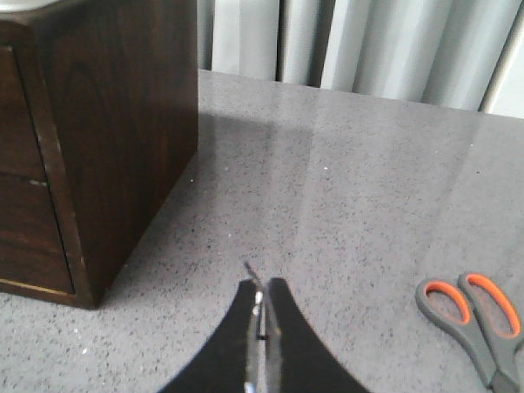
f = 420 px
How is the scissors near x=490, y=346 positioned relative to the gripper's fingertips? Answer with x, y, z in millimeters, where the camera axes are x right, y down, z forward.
[165, 81, 201]

